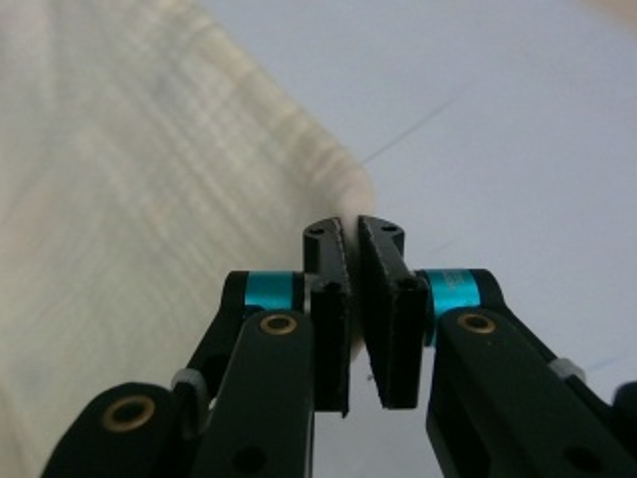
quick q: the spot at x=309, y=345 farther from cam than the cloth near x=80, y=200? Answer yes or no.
no
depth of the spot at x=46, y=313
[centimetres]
16.6 centimetres
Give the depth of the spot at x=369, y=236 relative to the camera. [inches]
3.8 inches
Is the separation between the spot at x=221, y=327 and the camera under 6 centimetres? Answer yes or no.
no
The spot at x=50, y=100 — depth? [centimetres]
21.7 centimetres
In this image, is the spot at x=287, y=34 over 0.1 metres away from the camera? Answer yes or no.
yes
